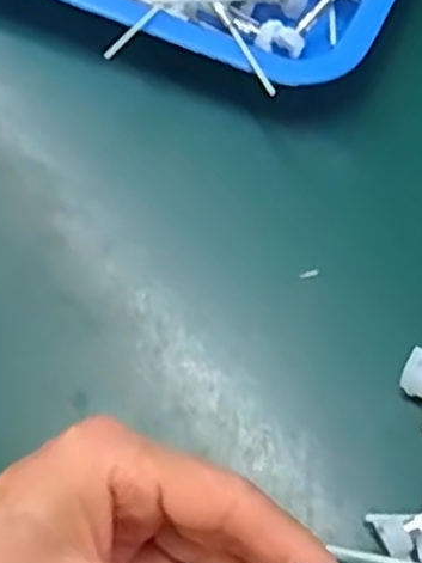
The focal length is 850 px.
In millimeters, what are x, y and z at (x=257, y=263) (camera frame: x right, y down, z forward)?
(21, -9, 392)

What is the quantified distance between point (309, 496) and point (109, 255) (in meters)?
0.138

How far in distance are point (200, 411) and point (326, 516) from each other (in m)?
0.066

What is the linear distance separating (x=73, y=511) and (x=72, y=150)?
0.222 metres

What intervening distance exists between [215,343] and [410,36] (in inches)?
8.17

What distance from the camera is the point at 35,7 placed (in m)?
0.455

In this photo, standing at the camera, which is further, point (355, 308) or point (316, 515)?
point (355, 308)

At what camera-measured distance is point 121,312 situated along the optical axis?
1.263ft

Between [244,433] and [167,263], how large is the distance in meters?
0.084

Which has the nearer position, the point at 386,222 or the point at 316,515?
the point at 316,515

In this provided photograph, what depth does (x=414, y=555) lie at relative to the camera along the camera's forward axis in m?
0.323

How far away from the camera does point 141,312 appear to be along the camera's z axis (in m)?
0.384

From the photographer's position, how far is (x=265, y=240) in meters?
0.398

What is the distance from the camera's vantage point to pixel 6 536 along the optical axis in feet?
0.800

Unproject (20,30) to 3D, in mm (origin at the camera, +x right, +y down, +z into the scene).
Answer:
(-104, -137, 456)

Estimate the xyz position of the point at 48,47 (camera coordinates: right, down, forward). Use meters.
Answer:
(-0.088, -0.126, 0.450)

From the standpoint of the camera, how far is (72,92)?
0.437 m

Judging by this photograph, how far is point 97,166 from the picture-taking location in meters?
0.418

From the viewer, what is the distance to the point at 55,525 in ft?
0.803

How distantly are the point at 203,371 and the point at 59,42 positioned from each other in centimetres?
19.8
